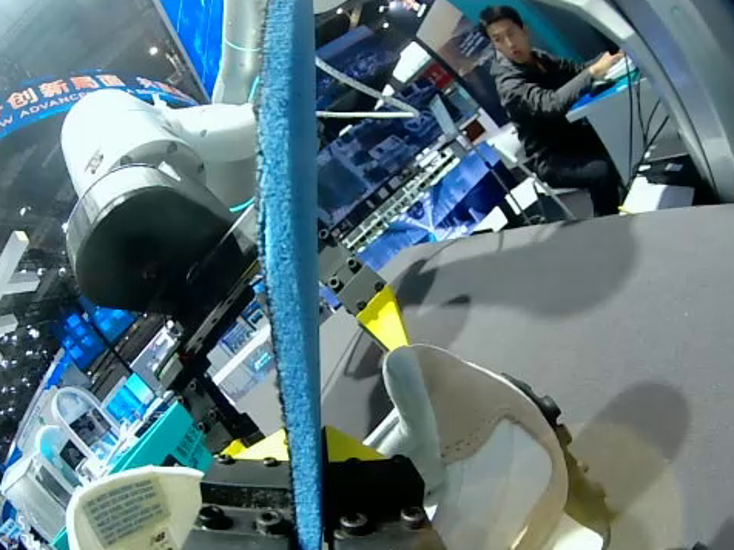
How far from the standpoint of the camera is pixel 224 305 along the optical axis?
16.3 centimetres

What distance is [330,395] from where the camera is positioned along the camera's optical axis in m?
0.442

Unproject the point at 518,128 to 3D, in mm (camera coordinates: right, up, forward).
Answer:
(675, 647, 1217)

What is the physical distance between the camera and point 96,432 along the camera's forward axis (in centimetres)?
336.5

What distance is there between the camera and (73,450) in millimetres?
2967

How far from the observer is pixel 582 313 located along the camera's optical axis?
21.1cm

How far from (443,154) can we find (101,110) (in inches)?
100.53

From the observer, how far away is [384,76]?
2.368 metres

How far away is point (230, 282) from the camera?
0.529 ft

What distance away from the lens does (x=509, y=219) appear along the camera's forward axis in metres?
2.480

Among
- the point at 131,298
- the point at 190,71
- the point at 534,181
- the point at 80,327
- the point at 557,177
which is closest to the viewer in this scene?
the point at 131,298

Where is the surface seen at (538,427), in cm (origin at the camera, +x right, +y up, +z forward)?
(5.9, -4.8, 8.8)

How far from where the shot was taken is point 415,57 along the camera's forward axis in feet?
13.959

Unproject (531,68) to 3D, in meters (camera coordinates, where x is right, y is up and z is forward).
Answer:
(0.682, 0.840, 0.997)

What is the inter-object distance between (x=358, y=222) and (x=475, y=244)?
191.0 centimetres

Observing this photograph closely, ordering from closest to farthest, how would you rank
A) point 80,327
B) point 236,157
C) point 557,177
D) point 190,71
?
point 236,157 → point 557,177 → point 190,71 → point 80,327

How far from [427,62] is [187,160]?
5.352m

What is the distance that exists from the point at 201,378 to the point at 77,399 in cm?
582.0

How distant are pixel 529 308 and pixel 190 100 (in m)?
5.486

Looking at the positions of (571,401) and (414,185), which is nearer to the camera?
(571,401)

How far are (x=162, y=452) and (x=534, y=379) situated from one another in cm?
48.8

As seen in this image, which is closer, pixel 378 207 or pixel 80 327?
pixel 378 207

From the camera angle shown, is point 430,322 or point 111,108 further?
point 430,322
